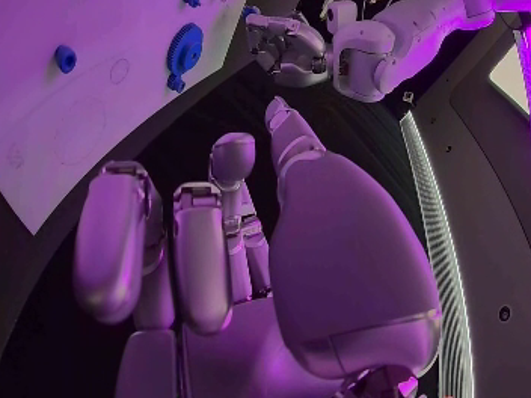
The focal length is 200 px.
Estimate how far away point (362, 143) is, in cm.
156.4
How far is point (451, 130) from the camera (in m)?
1.688
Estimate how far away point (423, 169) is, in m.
1.861
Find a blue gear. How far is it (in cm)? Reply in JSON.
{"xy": [186, 48], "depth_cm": 22.1}
